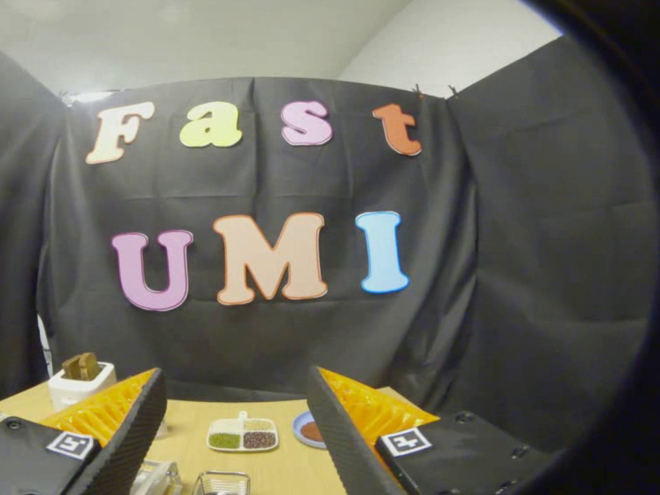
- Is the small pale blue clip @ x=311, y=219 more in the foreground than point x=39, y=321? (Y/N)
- No small pale blue clip in view, so I can't say.
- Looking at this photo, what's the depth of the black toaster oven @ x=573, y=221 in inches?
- I don't see the black toaster oven anywhere in the frame.
